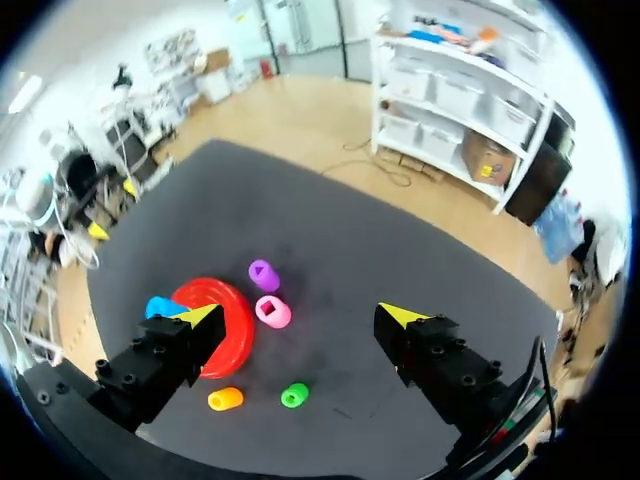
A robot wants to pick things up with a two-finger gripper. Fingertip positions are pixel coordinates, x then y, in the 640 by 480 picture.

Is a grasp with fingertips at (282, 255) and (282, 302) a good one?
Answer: No

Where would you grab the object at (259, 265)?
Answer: [[253, 290], [279, 267]]

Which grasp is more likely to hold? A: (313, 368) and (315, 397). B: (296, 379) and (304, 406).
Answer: B

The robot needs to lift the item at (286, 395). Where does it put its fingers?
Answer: [[279, 393], [314, 394]]

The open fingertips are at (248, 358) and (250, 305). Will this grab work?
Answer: No

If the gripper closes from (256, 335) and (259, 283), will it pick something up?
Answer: No

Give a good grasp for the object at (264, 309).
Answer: [[264, 330], [287, 297]]

